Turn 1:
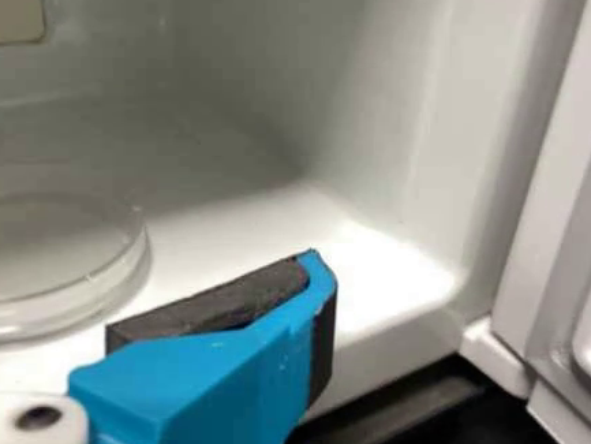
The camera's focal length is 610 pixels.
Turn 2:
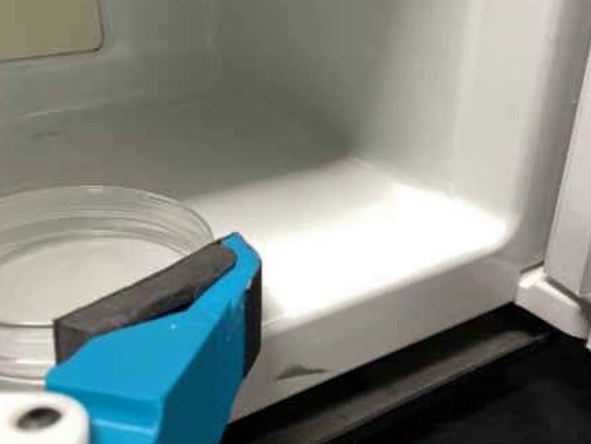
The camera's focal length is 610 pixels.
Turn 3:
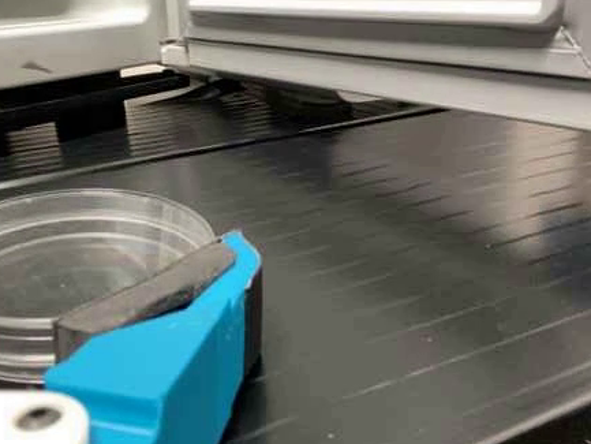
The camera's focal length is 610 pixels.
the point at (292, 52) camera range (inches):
14.3
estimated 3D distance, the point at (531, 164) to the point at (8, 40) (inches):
12.5
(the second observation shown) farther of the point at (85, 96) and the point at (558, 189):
point at (85, 96)
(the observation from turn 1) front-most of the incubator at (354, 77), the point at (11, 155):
incubator at (354, 77)
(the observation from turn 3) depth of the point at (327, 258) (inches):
9.4
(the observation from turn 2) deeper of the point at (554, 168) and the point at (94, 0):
point at (94, 0)
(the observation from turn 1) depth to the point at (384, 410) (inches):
10.0
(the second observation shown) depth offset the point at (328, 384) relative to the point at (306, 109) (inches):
-4.9
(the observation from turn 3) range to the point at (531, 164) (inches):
13.3
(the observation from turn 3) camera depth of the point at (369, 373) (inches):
6.9
